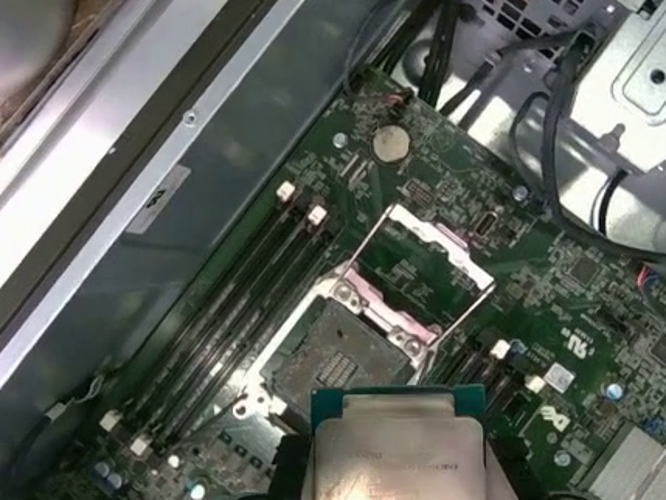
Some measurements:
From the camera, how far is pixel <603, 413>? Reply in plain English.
Roughly 315 mm.
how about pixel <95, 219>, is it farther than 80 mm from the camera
Yes.
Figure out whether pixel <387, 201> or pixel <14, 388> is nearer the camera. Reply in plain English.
Should be pixel <14, 388>.
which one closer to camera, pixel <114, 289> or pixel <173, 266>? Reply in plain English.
It's pixel <114, 289>.
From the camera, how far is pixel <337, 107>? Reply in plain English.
Roughly 333 mm.
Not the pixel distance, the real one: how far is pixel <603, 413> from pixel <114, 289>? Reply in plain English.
246 mm or so.
